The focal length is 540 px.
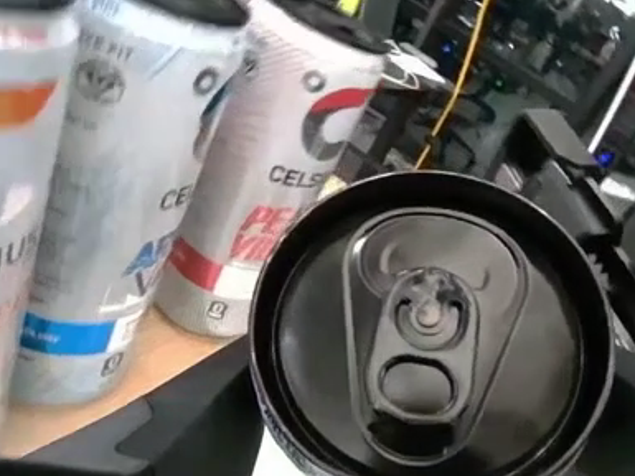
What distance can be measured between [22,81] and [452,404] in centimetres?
9.3

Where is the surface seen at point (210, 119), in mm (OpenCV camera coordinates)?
(-31, -34, 159)

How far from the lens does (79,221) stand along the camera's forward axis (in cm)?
15.6

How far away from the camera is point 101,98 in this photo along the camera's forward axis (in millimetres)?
136

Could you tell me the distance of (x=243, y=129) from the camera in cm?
20.7

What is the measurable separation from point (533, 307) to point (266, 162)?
0.143m

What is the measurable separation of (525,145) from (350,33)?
7.8 cm

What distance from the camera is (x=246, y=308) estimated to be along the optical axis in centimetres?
25.8

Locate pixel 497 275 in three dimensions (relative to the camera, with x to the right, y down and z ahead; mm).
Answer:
(30, 6, 86)

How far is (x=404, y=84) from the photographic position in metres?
2.078

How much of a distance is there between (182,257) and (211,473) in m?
0.176

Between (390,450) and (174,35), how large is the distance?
0.354 ft

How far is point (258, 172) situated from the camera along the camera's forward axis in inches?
8.39

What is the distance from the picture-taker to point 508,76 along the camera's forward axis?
3417 mm

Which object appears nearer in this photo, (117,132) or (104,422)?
(104,422)

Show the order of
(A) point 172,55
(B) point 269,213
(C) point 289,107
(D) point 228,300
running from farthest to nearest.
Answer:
1. (D) point 228,300
2. (B) point 269,213
3. (C) point 289,107
4. (A) point 172,55

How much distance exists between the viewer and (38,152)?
116 mm

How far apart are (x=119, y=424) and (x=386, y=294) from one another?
0.141 ft

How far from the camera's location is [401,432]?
7.8 cm

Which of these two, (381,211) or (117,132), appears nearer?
(381,211)

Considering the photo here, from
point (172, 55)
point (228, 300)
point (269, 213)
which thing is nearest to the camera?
point (172, 55)

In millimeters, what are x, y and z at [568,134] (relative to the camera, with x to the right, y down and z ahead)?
(90, -37, 187)

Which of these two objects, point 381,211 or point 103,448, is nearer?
point 103,448
